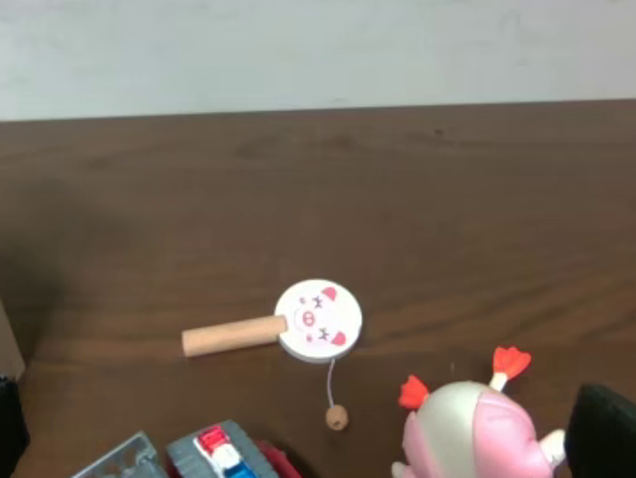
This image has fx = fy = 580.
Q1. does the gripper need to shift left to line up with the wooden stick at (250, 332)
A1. Yes

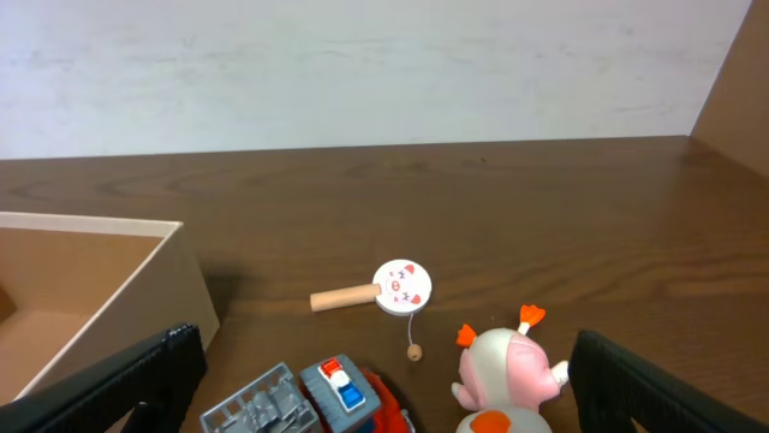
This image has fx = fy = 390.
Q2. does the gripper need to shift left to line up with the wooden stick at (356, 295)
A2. Yes

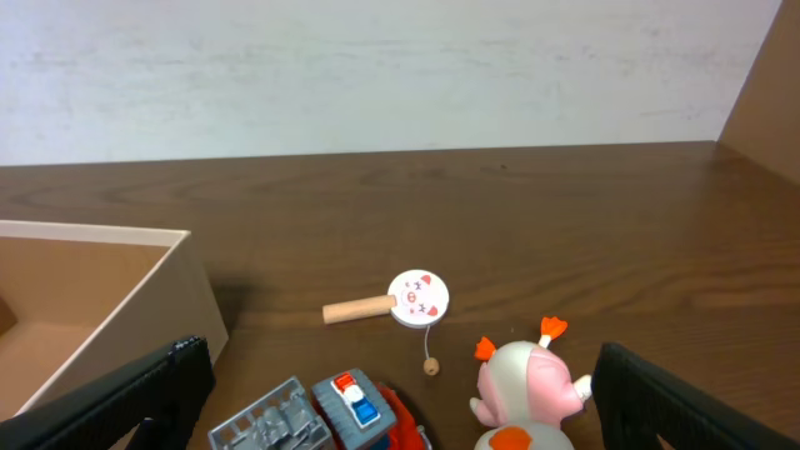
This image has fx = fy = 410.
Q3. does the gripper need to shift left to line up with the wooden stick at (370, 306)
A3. Yes

